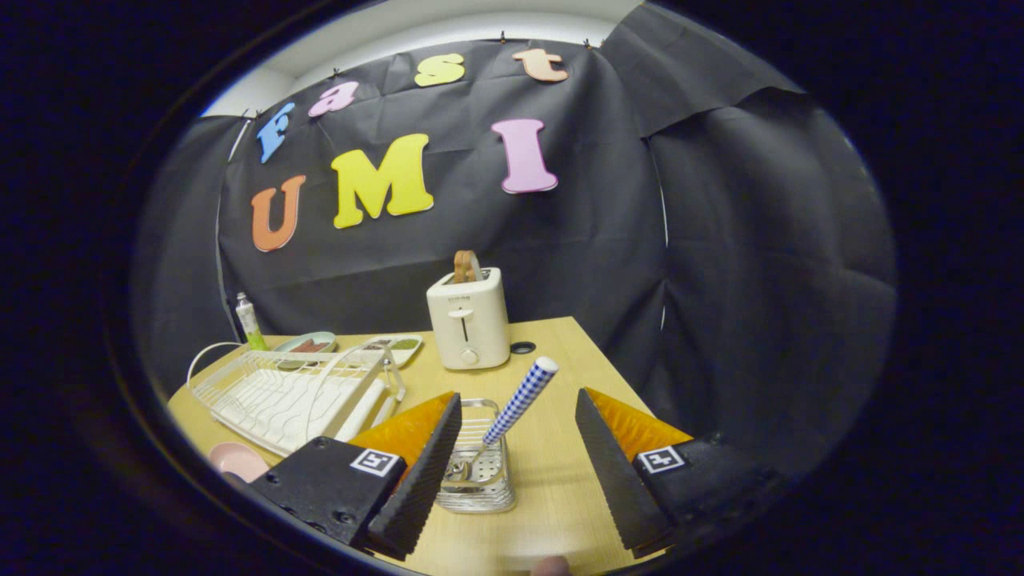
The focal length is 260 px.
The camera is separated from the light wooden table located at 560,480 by 0.17 meters.
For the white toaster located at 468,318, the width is 0.12 meters.
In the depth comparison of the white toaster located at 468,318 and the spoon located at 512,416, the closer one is the spoon.
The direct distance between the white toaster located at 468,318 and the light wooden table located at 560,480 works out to 0.29 meters.
